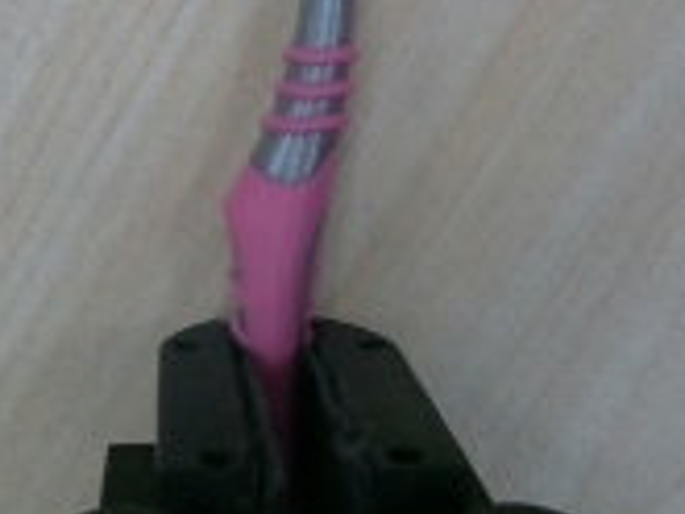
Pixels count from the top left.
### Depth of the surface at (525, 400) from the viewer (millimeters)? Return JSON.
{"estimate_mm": 116}

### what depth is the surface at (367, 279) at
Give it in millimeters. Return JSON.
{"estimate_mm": 111}

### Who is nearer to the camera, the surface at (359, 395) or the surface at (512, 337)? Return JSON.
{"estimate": "surface at (359, 395)"}

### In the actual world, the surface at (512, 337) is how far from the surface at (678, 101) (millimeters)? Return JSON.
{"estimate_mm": 33}

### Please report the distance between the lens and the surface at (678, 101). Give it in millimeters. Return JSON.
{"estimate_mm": 113}

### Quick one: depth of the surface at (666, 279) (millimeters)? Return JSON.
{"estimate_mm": 116}

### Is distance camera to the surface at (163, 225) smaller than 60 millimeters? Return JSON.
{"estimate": false}

